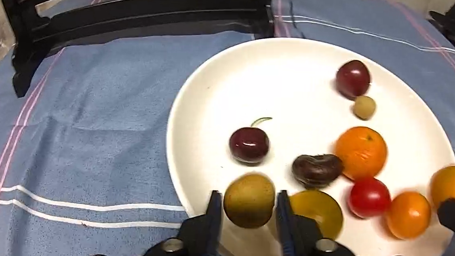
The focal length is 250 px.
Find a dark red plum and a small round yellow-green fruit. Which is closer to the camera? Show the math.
Dark red plum: pixel (352, 79), depth ~ 22.8 cm
Small round yellow-green fruit: pixel (249, 202), depth ~ 11.0 cm
Comparison: 11.0 < 22.8
Closer to the camera: small round yellow-green fruit
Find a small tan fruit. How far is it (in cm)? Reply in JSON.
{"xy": [364, 107], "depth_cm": 22.0}
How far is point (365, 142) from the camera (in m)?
0.17
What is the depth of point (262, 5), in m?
0.27
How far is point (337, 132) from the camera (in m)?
0.22
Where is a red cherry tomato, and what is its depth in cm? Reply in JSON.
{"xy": [369, 197], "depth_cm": 15.1}
